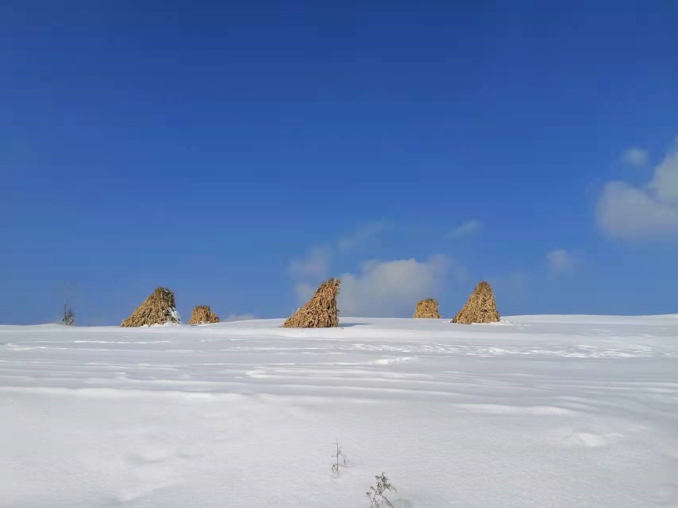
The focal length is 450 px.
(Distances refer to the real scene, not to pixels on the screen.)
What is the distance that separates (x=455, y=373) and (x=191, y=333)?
635 cm

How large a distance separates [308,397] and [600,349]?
5576 mm

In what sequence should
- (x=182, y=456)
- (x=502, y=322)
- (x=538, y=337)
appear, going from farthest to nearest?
(x=502, y=322) → (x=538, y=337) → (x=182, y=456)

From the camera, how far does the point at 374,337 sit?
8.20 meters

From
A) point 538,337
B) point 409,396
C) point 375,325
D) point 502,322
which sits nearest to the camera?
point 409,396

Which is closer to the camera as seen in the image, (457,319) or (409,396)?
(409,396)

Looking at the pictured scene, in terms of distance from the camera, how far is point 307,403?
2422 mm

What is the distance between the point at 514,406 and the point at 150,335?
7.31m

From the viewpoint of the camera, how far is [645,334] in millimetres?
8867

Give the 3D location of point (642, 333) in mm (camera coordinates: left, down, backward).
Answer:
(-6241, 1627, -9336)

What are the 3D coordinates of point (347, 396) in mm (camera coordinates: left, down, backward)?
(-47, 821, -2613)

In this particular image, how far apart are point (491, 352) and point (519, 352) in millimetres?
448

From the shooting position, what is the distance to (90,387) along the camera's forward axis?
2732 mm

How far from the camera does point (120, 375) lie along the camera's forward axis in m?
3.26

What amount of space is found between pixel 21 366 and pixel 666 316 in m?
19.0

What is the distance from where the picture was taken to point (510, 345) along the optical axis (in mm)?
6734

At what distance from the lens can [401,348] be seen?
238 inches

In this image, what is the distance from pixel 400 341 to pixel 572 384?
4.22 metres

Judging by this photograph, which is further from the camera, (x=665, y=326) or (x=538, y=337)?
(x=665, y=326)

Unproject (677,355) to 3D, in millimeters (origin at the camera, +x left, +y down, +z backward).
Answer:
(-4355, 1311, -5848)

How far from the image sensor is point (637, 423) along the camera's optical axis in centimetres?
224

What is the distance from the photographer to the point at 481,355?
5.20m

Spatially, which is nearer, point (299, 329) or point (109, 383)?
point (109, 383)
